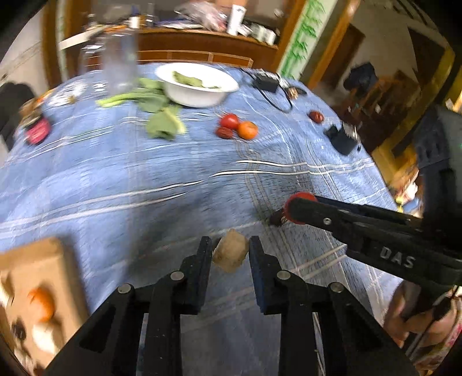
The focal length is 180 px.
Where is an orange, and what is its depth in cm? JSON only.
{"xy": [247, 130], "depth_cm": 27.0}
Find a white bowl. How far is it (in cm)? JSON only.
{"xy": [183, 94], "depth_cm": 25.4}
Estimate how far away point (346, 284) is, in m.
0.19
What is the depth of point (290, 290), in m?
0.07
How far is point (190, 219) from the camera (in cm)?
19.1
